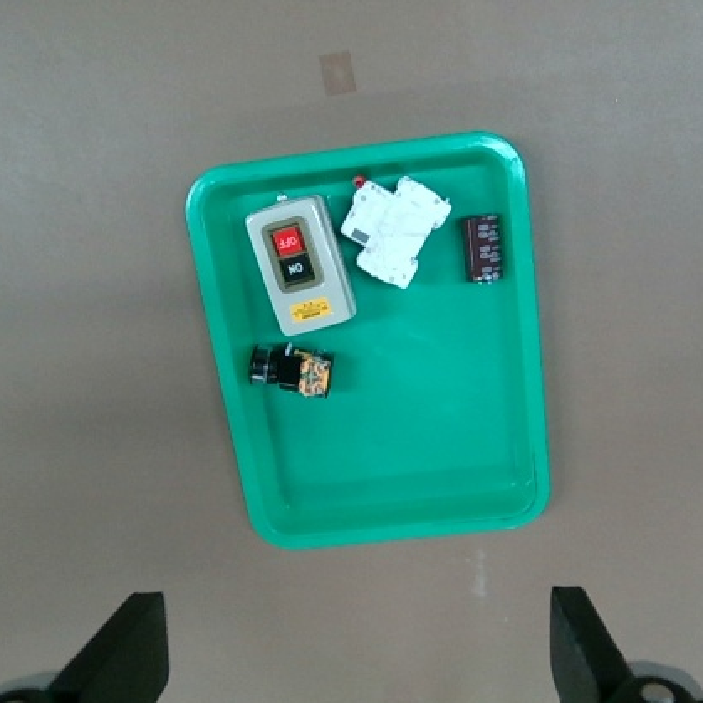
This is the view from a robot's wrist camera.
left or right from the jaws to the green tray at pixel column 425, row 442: right
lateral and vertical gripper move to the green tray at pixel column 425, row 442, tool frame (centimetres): right: 3, then down: 5
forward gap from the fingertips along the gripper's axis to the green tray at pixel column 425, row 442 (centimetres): 41
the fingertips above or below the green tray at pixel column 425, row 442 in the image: below
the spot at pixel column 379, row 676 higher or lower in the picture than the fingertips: lower
